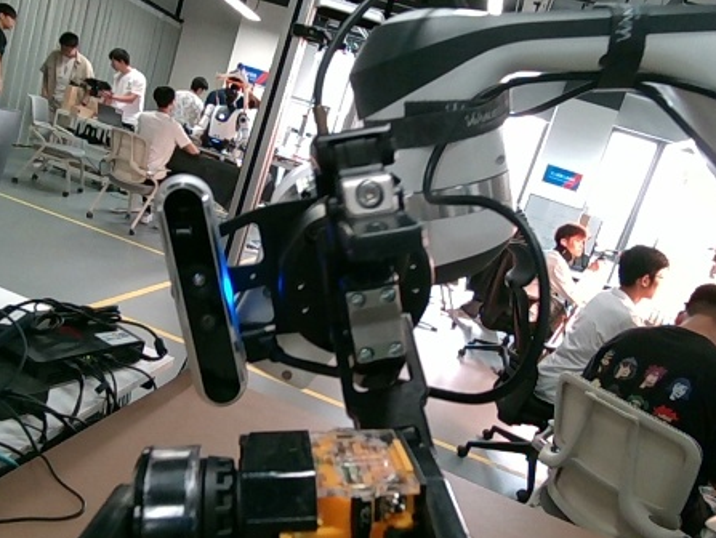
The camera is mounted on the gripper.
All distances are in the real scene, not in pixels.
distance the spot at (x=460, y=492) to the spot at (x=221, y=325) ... 96.4 centimeters
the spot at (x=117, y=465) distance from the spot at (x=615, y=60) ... 80.0 centimeters
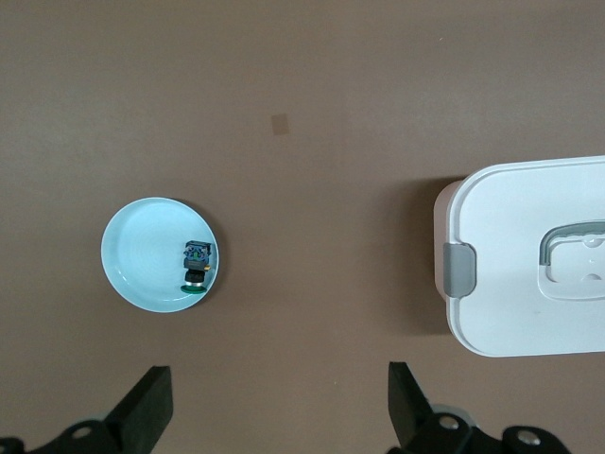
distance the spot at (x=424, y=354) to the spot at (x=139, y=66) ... 63.9 centimeters
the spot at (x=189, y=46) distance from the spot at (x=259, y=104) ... 13.0 centimeters
